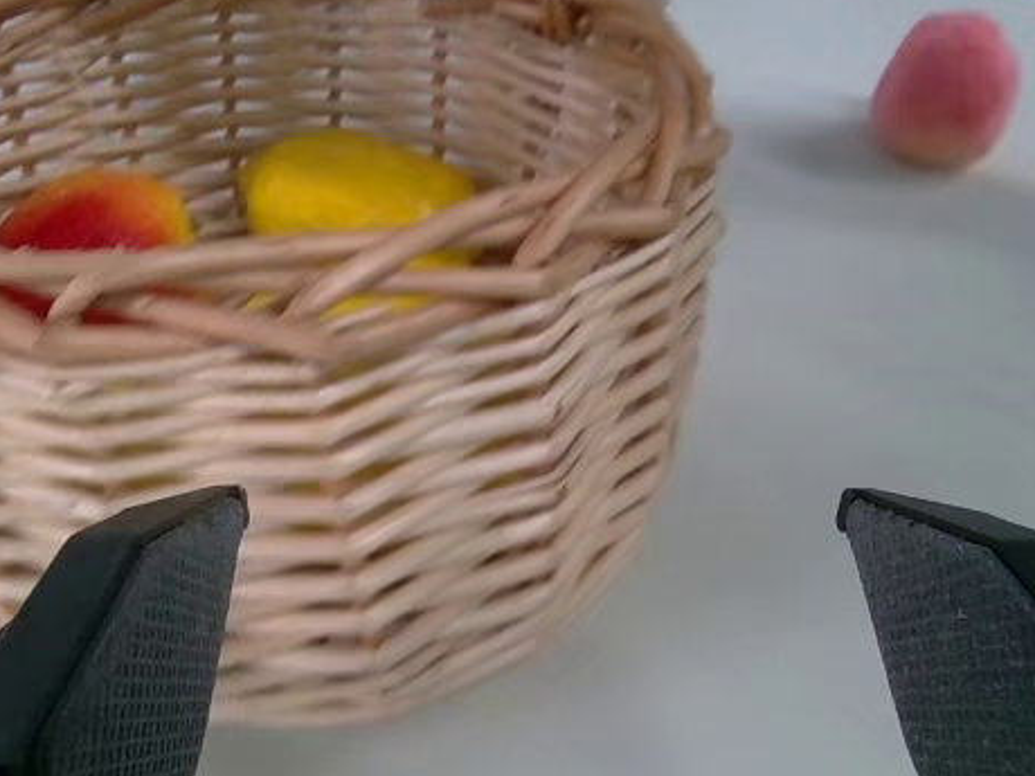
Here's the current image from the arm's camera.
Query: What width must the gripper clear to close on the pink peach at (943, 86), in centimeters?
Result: My estimate is 5.8 cm.
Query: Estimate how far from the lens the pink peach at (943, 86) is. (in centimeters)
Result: The pink peach at (943, 86) sits about 37.6 cm away.
